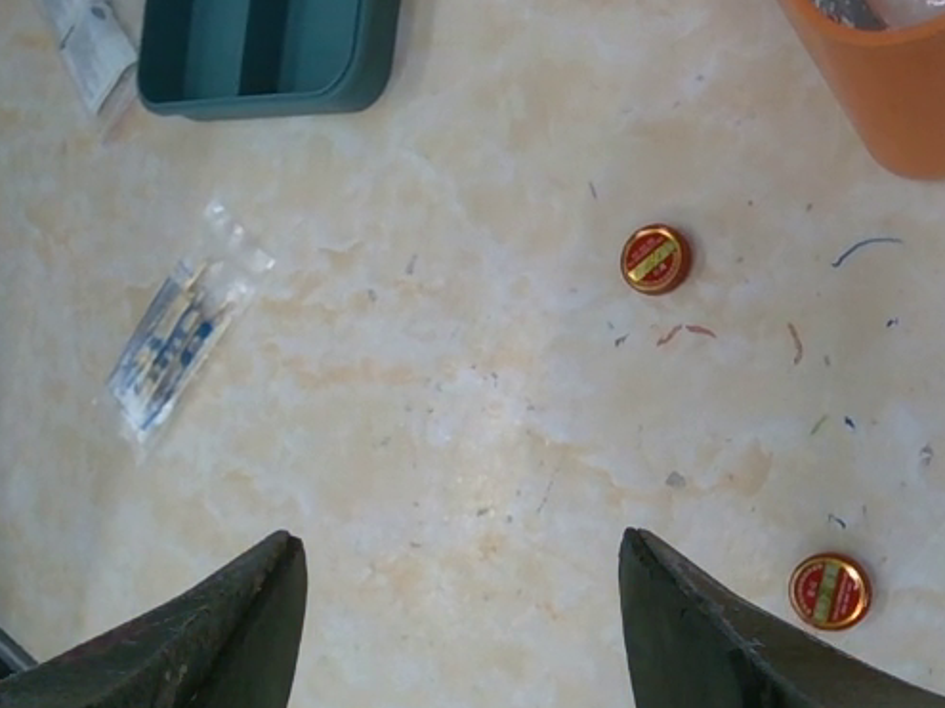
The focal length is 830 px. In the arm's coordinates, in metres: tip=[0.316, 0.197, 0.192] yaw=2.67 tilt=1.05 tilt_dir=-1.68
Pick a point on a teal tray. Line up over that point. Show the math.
Teal tray: pixel (266, 44)
Where the gripper would land: (720, 527)
Offset right in the picture ~ -0.214 m
Offset up in the picture ~ 0.235 m
Picture right, in the arm's axes = (cos(yaw), sin(yaw)) = (cos(2.67), sin(2.67)) = (-0.891, 0.454)
Picture up, in the arm's axes = (-sin(yaw), cos(yaw)) = (-0.454, -0.891)
Move = offset right * picture right + offset up * picture up = -0.214 * (-0.891, 0.454) + 0.235 * (-0.454, -0.891) = (0.084, -0.307) m
New position = tip + move = (0.316, 0.197) + (0.084, -0.307) = (0.400, -0.110) m
Distance to move = sqrt(0.084**2 + (-0.307)**2) = 0.318 m
Already lined up (within 0.02 m)? 0.318 >= 0.02, so no
